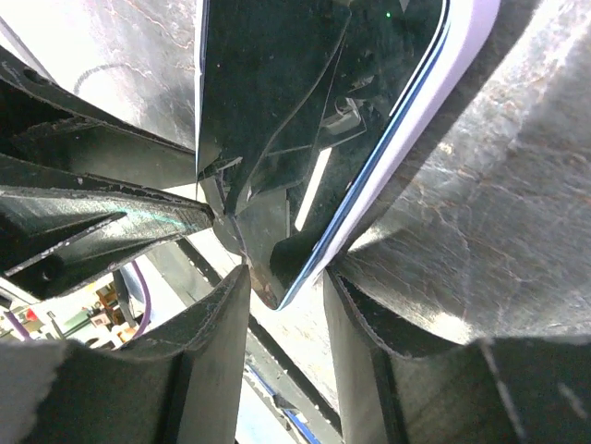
<question>How far sideways must you move the gripper to be aligned with the phone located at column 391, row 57 (cm)?</question>
<answer>2.2 cm right.</answer>
